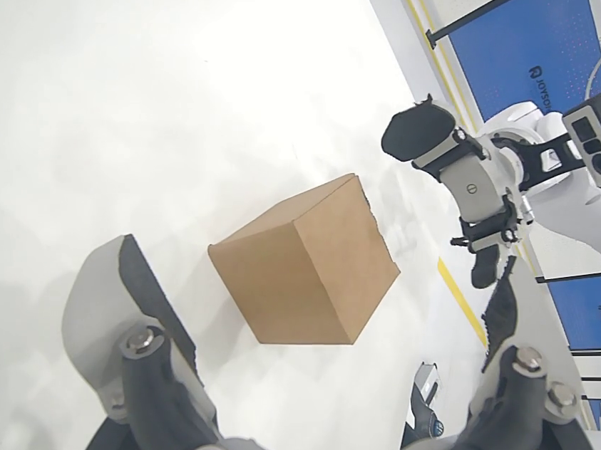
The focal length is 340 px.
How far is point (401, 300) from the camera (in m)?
0.427
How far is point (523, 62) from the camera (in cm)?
253.3
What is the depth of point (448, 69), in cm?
279.9
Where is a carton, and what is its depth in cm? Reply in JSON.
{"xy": [306, 263], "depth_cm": 18.4}
